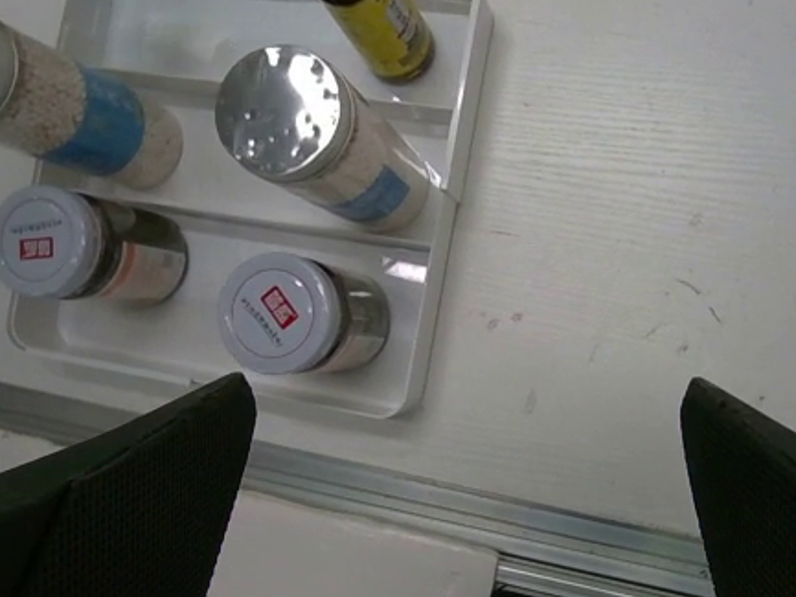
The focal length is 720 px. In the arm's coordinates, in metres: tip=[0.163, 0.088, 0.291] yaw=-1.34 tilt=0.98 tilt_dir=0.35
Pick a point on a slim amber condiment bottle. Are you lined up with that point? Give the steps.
Slim amber condiment bottle: at (374, 8)
Going straight down, the gripper lands at: (570, 377)
Error right in the image ≈ -0.090 m
Error up in the image ≈ 0.185 m
Image right, in the arm's axes = (cos(yaw), sin(yaw)) = (cos(-1.34), sin(-1.34)) = (0.229, -0.973)
Image up, in the arm's axes = (-sin(yaw), cos(yaw)) = (0.973, 0.229)
Move = error right · image right + error up · image up = -0.090 · (0.229, -0.973) + 0.185 · (0.973, 0.229) = (0.159, 0.130) m
Target = tip + move = (0.163, 0.088) + (0.159, 0.130) = (0.322, 0.218) m
Distance to move = √(0.159² + 0.130²) = 0.205 m
Lined up (within 0.02 m)? 0.205 ≥ 0.02, so no
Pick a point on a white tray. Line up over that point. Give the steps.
White tray: at (193, 8)
Going straight down, the gripper lands at: (570, 377)
Error right in the image ≈ -0.248 m
Error up in the image ≈ 0.243 m
Image right, in the arm's axes = (cos(yaw), sin(yaw)) = (cos(-1.34), sin(-1.34)) = (0.229, -0.973)
Image up, in the arm's axes = (-sin(yaw), cos(yaw)) = (0.973, 0.229)
Move = error right · image right + error up · image up = -0.248 · (0.229, -0.973) + 0.243 · (0.973, 0.229) = (0.180, 0.297) m
Target = tip + move = (0.163, 0.088) + (0.180, 0.297) = (0.343, 0.385) m
Distance to move = √(0.180² + 0.297²) = 0.347 m
Lined up before moving (within 0.02 m)? 0.347 ≥ 0.02, so no
